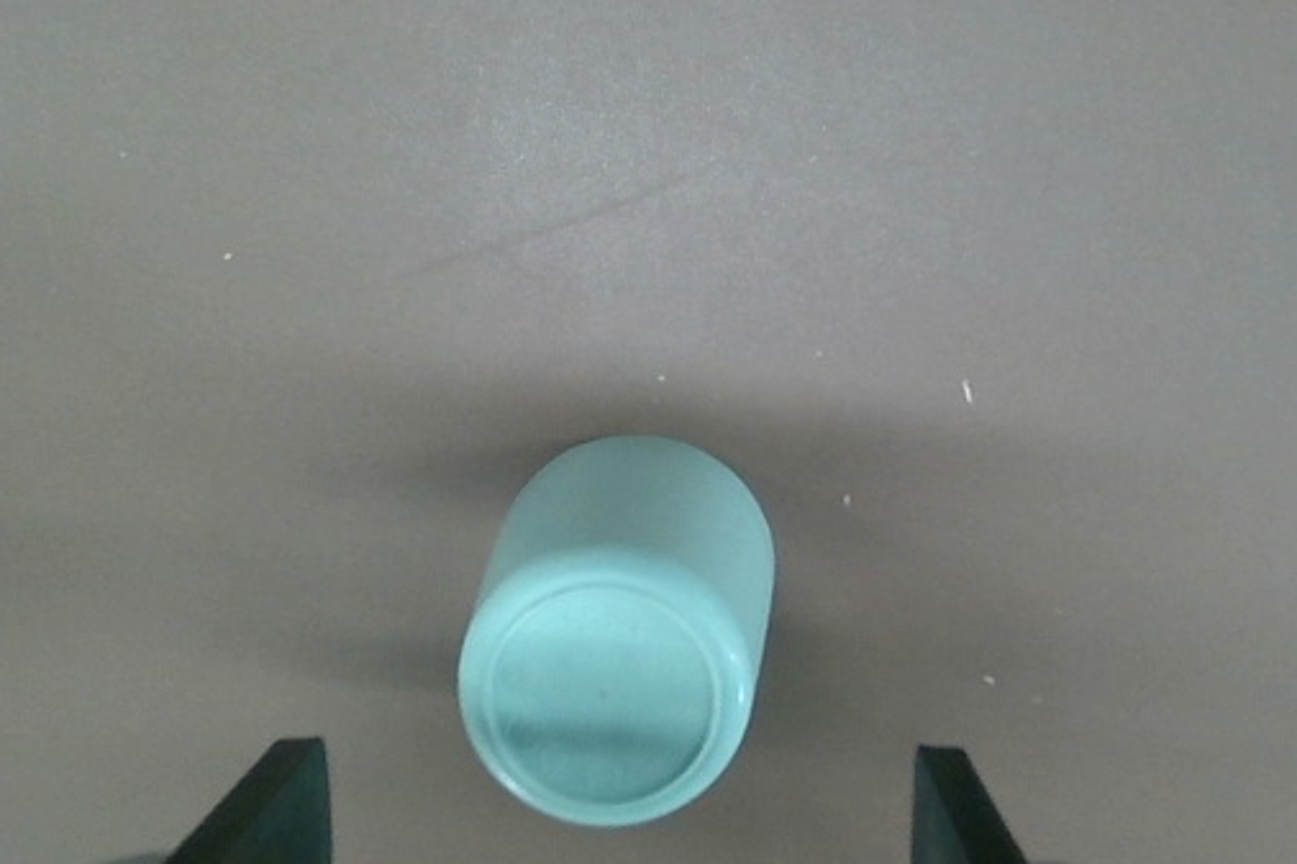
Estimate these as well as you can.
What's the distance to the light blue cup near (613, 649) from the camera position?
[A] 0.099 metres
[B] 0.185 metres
[B]
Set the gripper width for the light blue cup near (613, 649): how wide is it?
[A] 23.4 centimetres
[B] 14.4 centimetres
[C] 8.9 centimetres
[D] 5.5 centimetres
[D]
